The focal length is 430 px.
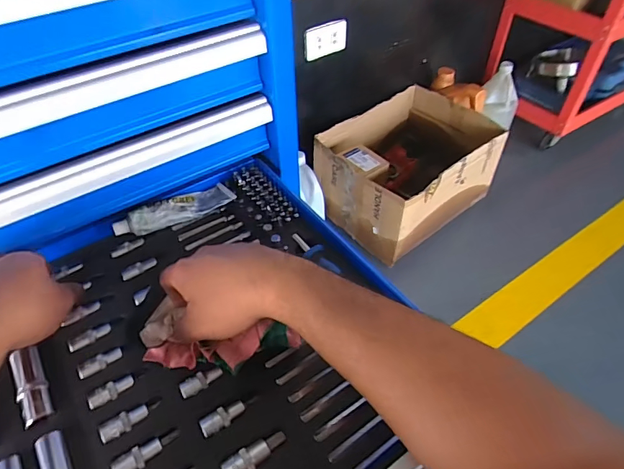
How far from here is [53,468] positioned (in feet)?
1.067

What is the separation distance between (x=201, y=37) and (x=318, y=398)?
371 mm

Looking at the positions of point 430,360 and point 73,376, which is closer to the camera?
point 430,360

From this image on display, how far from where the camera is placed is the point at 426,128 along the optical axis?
1368 millimetres

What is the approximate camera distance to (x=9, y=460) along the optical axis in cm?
33.1

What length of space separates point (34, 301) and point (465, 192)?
3.743 feet

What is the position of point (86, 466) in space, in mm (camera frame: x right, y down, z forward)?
(-174, 180, 328)

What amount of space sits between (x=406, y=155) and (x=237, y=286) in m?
1.183

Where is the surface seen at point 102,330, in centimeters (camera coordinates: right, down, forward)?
(-20.4, 9.3, 41.2)

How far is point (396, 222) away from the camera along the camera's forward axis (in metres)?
1.056

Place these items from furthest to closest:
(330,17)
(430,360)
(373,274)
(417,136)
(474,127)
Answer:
(417,136)
(474,127)
(330,17)
(373,274)
(430,360)

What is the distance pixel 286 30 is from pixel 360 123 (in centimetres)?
86.6

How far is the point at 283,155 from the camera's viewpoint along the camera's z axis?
0.536 meters

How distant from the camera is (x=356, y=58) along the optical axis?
1166 millimetres

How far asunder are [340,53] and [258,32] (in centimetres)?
74.8

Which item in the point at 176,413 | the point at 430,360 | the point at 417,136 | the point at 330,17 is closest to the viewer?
the point at 430,360

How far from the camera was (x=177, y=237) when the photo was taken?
0.495 m

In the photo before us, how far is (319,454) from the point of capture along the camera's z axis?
33.4 cm

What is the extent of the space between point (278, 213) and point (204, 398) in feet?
0.707

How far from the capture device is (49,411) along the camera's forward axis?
35.9 centimetres

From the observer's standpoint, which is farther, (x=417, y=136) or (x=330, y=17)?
(x=417, y=136)

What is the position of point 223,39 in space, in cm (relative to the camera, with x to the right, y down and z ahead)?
(-9.1, -20.0, 44.0)

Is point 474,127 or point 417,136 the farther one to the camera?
point 417,136
